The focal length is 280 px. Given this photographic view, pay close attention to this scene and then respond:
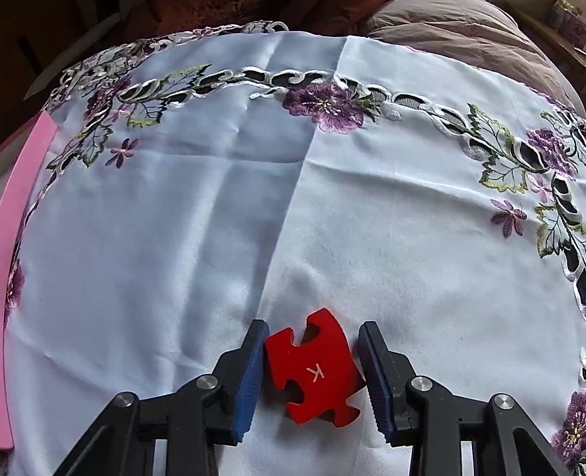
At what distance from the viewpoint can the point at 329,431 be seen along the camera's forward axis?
98 millimetres

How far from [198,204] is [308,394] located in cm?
11.2

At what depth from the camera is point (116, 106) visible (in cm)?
20.7

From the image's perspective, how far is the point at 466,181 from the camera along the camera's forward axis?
153 millimetres

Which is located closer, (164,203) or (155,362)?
(155,362)

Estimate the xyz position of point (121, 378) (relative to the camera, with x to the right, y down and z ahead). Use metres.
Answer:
(-0.086, 0.066, 0.108)

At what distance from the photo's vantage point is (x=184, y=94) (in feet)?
0.66

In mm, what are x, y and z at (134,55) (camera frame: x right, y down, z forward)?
(-205, -233, 263)

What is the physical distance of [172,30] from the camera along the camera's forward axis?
15.23 inches

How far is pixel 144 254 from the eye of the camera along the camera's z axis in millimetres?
139

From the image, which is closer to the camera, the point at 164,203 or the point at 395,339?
the point at 395,339

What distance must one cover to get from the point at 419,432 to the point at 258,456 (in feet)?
0.24

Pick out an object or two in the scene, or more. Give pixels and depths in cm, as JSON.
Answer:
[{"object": "white flowered cloth", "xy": [204, 219], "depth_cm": 14.7}]

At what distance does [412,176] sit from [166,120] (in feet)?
0.58

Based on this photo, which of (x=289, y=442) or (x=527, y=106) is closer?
(x=289, y=442)

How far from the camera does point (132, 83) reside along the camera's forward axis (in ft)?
0.74

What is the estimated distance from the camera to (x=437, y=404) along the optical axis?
6.3cm

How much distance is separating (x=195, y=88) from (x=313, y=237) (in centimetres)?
17.0
